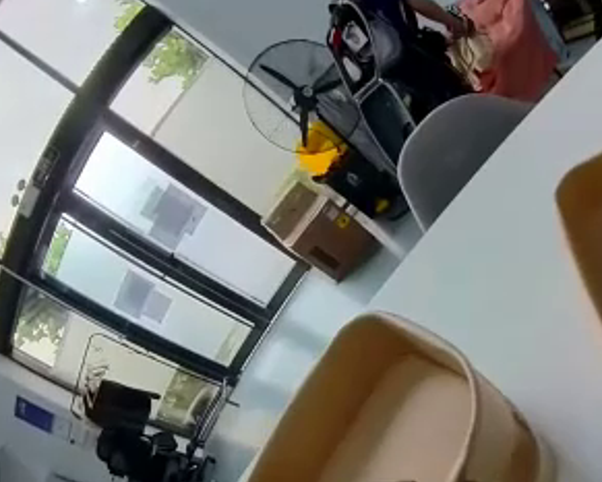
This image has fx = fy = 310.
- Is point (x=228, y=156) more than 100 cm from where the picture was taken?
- Yes
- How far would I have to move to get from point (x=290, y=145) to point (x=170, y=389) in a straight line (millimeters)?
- 2877 mm
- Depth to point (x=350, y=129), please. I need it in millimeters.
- 2383 mm
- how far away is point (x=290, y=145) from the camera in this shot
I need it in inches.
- 124.8 in
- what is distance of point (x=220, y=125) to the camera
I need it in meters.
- 3.076 m
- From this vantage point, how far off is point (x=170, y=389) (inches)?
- 136.5 in
